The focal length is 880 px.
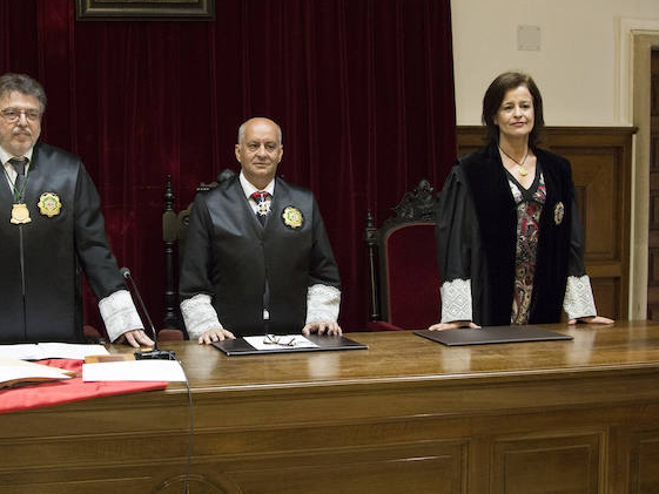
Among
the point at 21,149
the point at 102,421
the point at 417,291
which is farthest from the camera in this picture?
the point at 417,291

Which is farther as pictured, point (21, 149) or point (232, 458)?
point (21, 149)

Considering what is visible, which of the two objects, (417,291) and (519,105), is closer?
(519,105)

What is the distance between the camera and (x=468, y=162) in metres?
3.03

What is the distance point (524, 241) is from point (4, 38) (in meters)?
2.38

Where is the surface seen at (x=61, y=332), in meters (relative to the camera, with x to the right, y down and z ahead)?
(-0.89, 0.28, 2.89)

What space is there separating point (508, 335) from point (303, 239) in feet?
2.62

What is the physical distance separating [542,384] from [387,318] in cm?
154

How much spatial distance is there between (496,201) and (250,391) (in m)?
1.26

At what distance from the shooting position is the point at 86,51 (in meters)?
3.88

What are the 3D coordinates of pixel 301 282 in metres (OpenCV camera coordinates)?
(-0.10, 0.13, 3.13)

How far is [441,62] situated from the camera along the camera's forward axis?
427cm

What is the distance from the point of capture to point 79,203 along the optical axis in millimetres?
2863

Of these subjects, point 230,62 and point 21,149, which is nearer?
point 21,149

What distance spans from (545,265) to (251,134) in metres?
1.09

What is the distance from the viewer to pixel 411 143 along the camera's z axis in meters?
4.29

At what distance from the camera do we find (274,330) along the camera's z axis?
310cm

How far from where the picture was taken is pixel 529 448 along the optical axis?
91.2 inches

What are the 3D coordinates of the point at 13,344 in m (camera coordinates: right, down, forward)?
(-1.02, 0.32, 2.82)

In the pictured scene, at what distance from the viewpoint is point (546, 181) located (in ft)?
9.86

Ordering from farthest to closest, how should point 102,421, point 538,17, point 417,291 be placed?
point 538,17 > point 417,291 > point 102,421

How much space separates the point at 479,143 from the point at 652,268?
135cm

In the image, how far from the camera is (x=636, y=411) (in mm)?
2398
